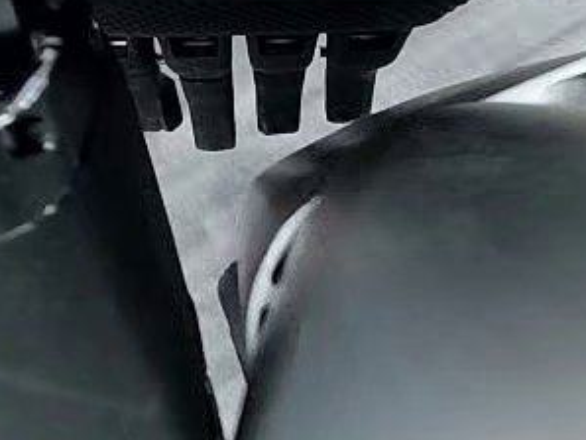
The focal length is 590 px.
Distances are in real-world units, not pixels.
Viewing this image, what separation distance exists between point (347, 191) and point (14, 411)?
0.075 m

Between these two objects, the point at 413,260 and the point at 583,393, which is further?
the point at 413,260

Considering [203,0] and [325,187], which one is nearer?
[203,0]

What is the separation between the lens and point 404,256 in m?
0.102

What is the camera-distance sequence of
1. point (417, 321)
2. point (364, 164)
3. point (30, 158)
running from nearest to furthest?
1. point (30, 158)
2. point (417, 321)
3. point (364, 164)

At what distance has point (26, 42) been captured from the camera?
0.062m

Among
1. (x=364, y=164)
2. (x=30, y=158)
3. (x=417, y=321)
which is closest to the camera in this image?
(x=30, y=158)

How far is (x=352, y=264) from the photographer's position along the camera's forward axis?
0.109 m

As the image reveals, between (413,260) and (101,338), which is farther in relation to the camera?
(413,260)

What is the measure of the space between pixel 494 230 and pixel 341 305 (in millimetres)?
28

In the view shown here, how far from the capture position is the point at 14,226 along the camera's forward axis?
0.065 meters

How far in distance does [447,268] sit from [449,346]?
1.4 centimetres

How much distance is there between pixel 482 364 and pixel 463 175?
3.8 cm

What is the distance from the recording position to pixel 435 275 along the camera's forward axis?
0.096 meters

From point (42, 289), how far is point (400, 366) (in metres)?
0.052

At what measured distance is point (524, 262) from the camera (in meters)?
0.089

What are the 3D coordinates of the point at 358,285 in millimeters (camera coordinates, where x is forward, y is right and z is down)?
(104, 11, 11)

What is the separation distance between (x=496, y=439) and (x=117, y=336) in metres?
0.050

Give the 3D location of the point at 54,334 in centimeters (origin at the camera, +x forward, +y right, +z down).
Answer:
(7.6, -3.1, 1.5)

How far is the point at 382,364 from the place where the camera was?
93mm

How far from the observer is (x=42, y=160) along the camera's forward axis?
2.48 inches

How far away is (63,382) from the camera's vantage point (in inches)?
3.22

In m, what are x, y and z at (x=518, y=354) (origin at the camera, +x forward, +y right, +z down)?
(0.081, 0.028, 0.017)
